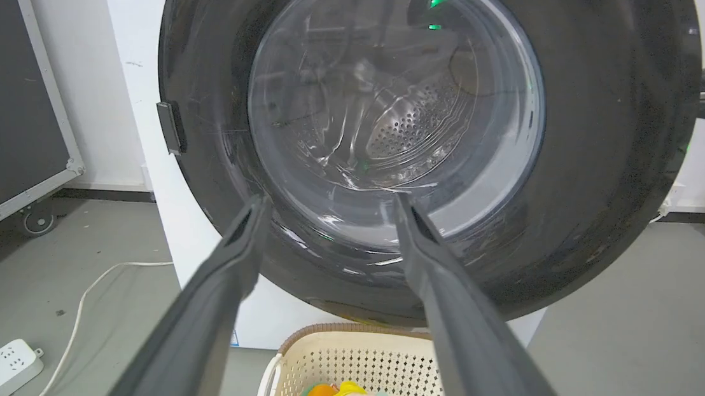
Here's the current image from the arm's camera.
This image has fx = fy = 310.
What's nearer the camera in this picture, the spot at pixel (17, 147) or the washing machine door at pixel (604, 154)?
washing machine door at pixel (604, 154)
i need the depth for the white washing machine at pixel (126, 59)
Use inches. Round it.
13
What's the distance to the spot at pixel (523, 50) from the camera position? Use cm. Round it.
33
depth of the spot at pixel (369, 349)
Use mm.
511
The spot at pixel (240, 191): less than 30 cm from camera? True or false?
false
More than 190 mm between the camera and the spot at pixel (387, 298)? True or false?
true
